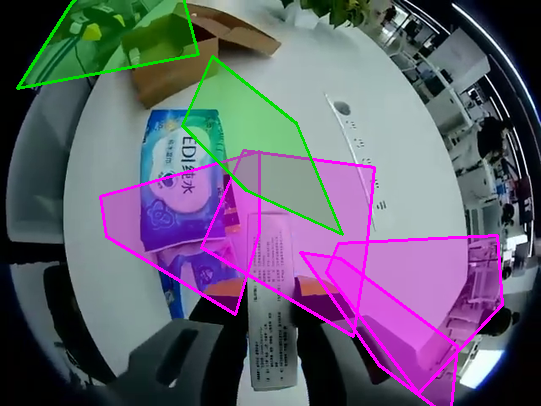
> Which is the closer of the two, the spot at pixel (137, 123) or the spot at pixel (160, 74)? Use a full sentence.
Depth-wise, of the spot at pixel (137, 123) and the spot at pixel (160, 74), the nearer is the spot at pixel (160, 74).
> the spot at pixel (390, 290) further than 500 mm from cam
no
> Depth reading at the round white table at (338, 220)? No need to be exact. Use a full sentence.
The distance between the lens and the round white table at (338, 220) is 257 mm.
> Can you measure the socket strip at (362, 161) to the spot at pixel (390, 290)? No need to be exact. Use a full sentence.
The distance of the socket strip at (362, 161) from the spot at pixel (390, 290) is about 256 mm.
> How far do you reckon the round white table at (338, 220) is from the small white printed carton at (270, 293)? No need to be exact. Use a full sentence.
Taking depth into account, the round white table at (338, 220) and the small white printed carton at (270, 293) are 197 mm apart.
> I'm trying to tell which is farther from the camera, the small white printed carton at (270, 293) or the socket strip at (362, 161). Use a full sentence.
Comparing the socket strip at (362, 161) and the small white printed carton at (270, 293), the more distant object is the socket strip.
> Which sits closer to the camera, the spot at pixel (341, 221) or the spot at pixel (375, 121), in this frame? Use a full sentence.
Between the spot at pixel (375, 121) and the spot at pixel (341, 221), the nearer to the camera turns out to be the spot at pixel (341, 221).
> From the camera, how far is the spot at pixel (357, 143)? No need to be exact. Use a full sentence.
The spot at pixel (357, 143) is at a depth of 303 mm.
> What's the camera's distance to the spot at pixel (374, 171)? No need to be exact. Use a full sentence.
Along the camera's viewing axis, the spot at pixel (374, 171) is 296 mm out.
